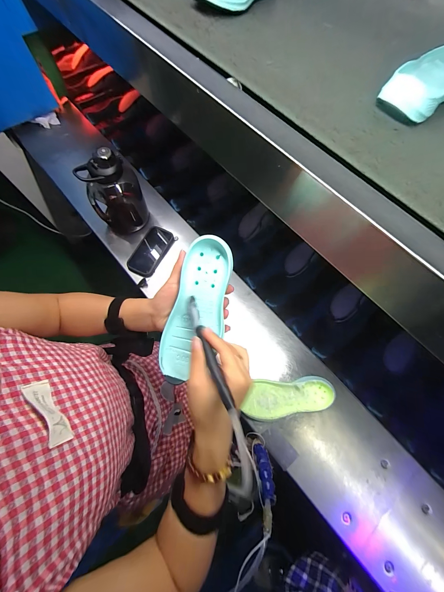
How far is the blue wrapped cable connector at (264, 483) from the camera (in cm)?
44.0
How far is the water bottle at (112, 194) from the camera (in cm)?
64.8
